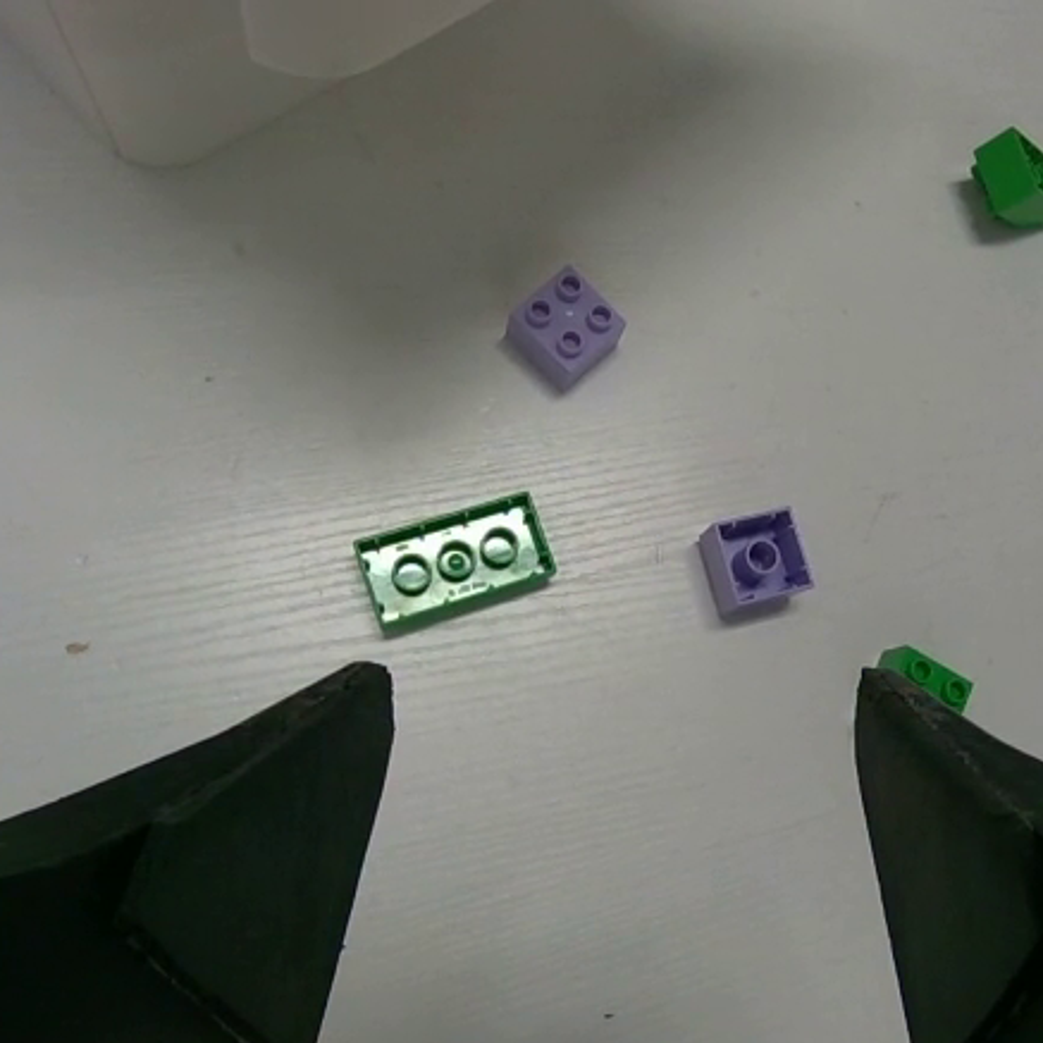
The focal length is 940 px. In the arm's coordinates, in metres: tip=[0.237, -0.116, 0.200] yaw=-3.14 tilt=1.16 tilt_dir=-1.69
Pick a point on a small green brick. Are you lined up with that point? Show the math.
Small green brick: at (1013, 168)
Spot straight below the gripper: (492, 765)
Error right in the image ≈ 0.204 m
Error up in the image ≈ 0.256 m
Image right, in the arm's axes = (cos(yaw), sin(yaw)) = (cos(-3.14), sin(-3.14)) = (-1.000, -0.002)
Image up, in the arm's axes = (-sin(yaw), cos(yaw)) = (0.002, -1.000)
Move = error right × image right + error up × image up = 0.204 × (-1.000, -0.002) + 0.256 × (0.002, -1.000) = (-0.203, -0.256) m
Target = tip + move = (0.237, -0.116) + (-0.203, -0.256) = (0.034, -0.372) m
Distance to move = √((-0.203)² + (-0.256)²) = 0.327 m
Lined up (within 0.02 m)? 0.327 ≥ 0.02, so no
